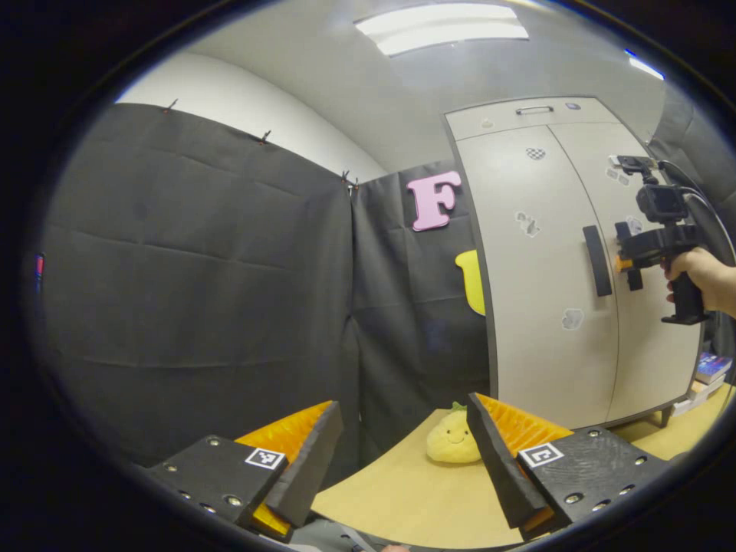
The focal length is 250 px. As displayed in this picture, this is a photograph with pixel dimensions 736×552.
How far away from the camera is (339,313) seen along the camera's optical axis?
1.070 m

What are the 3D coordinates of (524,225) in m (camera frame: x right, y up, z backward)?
(0.324, 0.125, -0.427)

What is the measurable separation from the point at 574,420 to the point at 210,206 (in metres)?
1.264

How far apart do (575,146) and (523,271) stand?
0.400 meters

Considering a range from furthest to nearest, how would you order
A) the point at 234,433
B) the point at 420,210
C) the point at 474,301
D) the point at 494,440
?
the point at 420,210 → the point at 474,301 → the point at 234,433 → the point at 494,440

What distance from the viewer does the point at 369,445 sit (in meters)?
1.075

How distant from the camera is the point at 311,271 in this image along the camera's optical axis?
1019 mm

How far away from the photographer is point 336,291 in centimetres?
109.5

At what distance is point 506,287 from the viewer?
442mm

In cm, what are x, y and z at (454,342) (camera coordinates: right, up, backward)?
(36.2, -32.3, -96.2)

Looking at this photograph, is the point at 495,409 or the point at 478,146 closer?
the point at 495,409

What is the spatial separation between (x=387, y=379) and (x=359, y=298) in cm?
46.6

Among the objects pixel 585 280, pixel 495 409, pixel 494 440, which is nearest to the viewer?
pixel 494 440

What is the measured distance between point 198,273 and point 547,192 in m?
0.983

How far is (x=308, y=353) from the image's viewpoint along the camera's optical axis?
2.949 feet

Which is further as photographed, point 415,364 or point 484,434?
point 415,364

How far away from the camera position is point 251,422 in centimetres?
63.1

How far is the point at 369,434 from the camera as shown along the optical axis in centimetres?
108.2

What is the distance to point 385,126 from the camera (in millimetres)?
1975

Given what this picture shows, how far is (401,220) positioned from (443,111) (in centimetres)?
64.5

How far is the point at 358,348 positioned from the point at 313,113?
2.182 metres

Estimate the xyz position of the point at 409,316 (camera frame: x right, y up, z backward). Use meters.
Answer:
(0.181, -0.204, -1.067)

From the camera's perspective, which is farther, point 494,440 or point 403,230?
point 403,230
